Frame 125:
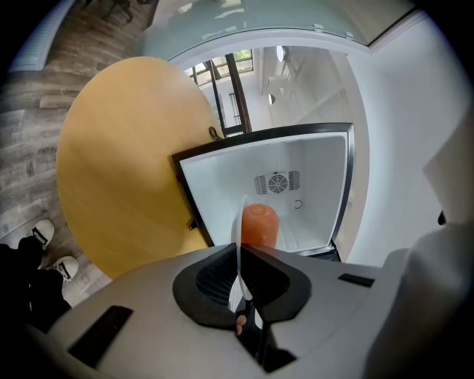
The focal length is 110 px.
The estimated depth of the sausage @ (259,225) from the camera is 11.7 cm.
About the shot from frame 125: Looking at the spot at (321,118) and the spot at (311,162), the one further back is the spot at (321,118).
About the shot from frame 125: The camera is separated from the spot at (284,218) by 50.0 cm.
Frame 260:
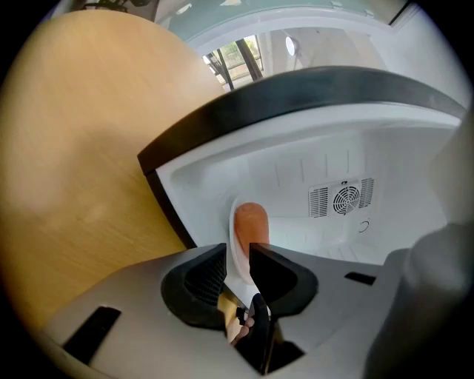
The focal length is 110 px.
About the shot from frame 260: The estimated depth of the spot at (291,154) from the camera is 22.8 cm.
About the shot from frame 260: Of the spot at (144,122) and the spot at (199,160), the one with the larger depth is the spot at (144,122).
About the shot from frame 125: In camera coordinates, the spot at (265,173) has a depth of 45.5 cm.
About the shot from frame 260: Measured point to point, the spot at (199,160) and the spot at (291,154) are 22.3 cm apart.
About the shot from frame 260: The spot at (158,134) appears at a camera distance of 12.4 cm.
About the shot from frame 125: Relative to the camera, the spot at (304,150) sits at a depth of 39.1 cm.
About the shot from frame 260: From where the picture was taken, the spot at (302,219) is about 28.2 cm away.
